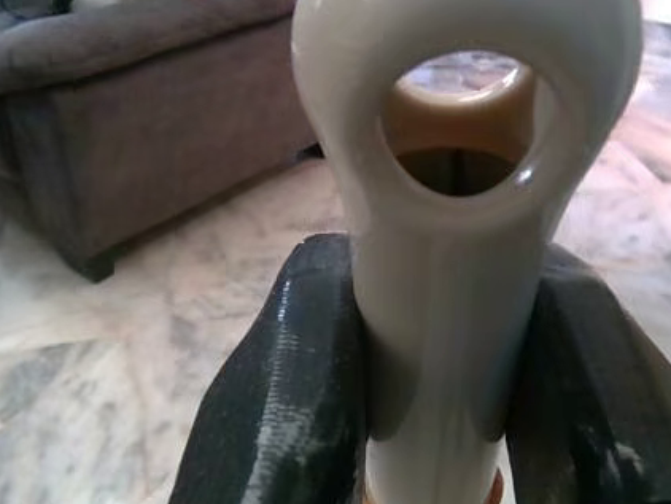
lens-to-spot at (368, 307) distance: 7 cm
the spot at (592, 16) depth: 6 cm
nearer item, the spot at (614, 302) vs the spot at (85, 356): the spot at (614, 302)
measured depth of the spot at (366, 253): 7 cm
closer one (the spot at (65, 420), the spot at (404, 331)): the spot at (404, 331)
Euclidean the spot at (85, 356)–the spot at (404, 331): 128 cm
